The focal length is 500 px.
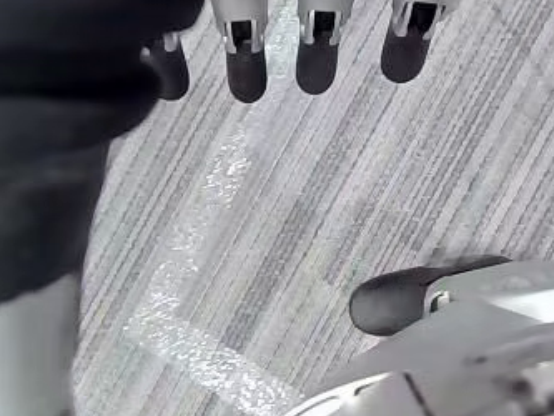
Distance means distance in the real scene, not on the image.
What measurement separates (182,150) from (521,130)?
386mm

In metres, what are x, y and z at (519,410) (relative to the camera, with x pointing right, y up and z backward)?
(0.061, -0.051, -0.136)

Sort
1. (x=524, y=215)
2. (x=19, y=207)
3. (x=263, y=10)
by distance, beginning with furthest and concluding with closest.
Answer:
(x=524, y=215) > (x=263, y=10) > (x=19, y=207)

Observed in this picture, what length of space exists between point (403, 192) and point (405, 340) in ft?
1.20

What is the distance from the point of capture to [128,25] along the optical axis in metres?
0.05

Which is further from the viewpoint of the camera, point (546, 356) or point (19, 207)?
point (546, 356)

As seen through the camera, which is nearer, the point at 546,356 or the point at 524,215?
the point at 546,356

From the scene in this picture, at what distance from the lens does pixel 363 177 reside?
0.59 metres

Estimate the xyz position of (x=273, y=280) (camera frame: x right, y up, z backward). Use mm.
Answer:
(-5, -84, -593)

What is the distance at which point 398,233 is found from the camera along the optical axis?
0.58 m

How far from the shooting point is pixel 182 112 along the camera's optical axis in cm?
61.8

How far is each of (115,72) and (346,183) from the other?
541mm

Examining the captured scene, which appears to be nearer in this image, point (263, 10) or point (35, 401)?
point (35, 401)

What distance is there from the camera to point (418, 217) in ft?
1.89

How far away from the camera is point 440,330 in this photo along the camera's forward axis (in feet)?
0.76

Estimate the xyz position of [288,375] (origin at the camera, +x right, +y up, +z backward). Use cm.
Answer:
(1.2, -18.8, -58.4)

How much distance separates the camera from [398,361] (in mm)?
198

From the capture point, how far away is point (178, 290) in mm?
608

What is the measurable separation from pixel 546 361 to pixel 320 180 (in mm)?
447

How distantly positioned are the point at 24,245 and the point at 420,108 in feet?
1.87

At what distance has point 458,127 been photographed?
577mm

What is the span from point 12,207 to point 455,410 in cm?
12.8

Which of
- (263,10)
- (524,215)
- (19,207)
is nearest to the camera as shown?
(19,207)
